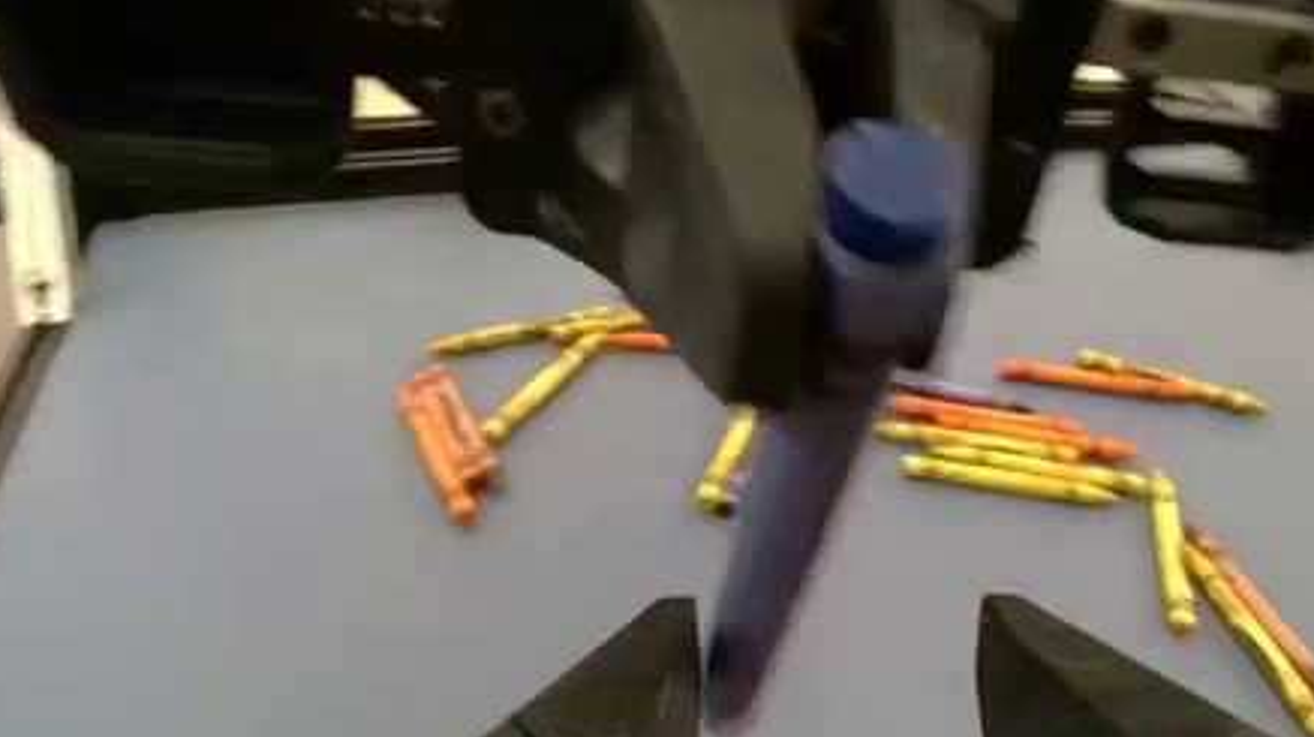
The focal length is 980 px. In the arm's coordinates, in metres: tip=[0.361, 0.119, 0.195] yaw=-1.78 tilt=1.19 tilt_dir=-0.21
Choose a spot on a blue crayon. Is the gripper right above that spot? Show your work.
Blue crayon: at (894, 169)
Where the gripper would land: below the image
Error right in the image ≈ -0.001 m
Error up in the image ≈ -0.013 m, ignoring height (the point only appears above the landing spot because of the viewpoint)
Image right, in the arm's axes = (cos(yaw), sin(yaw)) = (cos(-1.78), sin(-1.78)) = (-0.208, -0.978)
Image up, in the arm's axes = (-sin(yaw), cos(yaw)) = (0.978, -0.208)
Move = error right × image right + error up × image up = -0.001 × (-0.208, -0.978) + (-0.013) × (0.978, -0.208) = (-0.013, 0.004) m
New position = tip + move = (0.361, 0.119) + (-0.013, 0.004) = (0.348, 0.123) m
Length of the move = √((-0.013)² + 0.004²) = 0.014 m
Lined up (within 0.02 m)? 0.014 < 0.02, so yes
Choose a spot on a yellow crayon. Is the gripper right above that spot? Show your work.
Yellow crayon: at (1309, 714)
Where the gripper would land: below the image
Error right in the image ≈ 0.190 m
Error up in the image ≈ 0.132 m
Image right, in the arm's axes = (cos(yaw), sin(yaw)) = (cos(-1.78), sin(-1.78)) = (-0.208, -0.978)
Image up, in the arm's axes = (-sin(yaw), cos(yaw)) = (0.978, -0.208)
Move = error right × image right + error up × image up = 0.190 × (-0.208, -0.978) + 0.132 × (0.978, -0.208) = (0.090, -0.213) m
New position = tip + move = (0.361, 0.119) + (0.090, -0.213) = (0.451, -0.094) m
Length of the move = √(0.090² + (-0.213)²) = 0.231 m
Lined up (within 0.02 m)? 0.231 ≥ 0.02, so no
